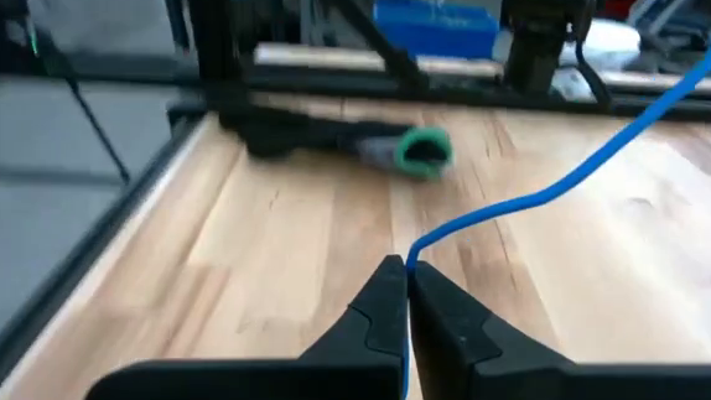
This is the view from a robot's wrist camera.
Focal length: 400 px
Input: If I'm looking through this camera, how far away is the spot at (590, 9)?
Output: 0.403 m
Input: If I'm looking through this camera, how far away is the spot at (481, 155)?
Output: 0.376 m
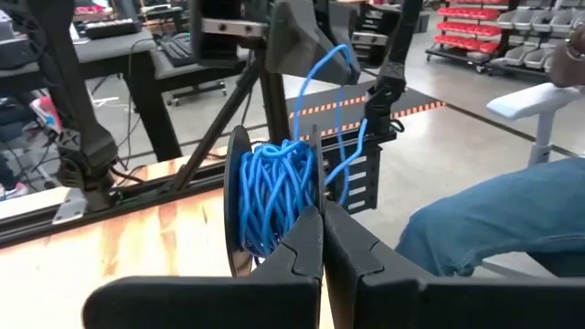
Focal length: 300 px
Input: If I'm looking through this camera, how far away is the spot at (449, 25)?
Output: 3.431 m
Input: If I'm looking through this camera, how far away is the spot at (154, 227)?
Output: 0.535 m
